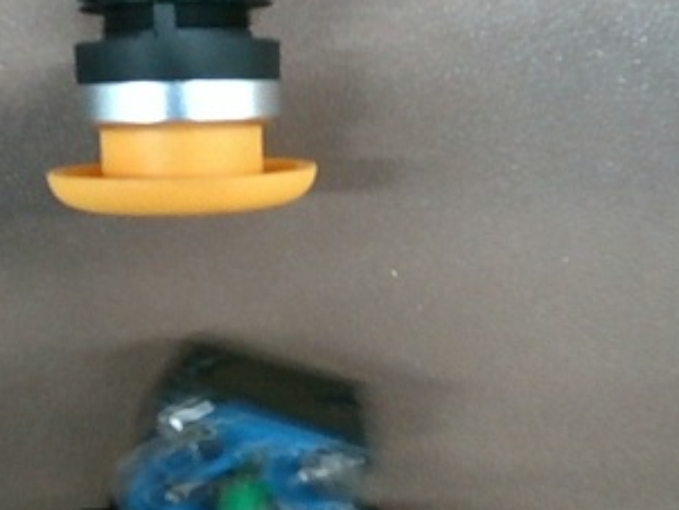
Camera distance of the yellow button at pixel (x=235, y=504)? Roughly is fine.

13 centimeters

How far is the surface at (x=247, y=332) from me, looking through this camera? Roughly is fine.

15 centimeters

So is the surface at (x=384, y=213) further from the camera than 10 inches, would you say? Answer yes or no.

No

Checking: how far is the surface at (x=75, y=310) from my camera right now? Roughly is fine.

15 centimeters

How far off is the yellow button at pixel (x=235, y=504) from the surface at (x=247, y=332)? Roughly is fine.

3 centimeters

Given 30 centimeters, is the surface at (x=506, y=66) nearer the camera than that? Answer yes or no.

Yes

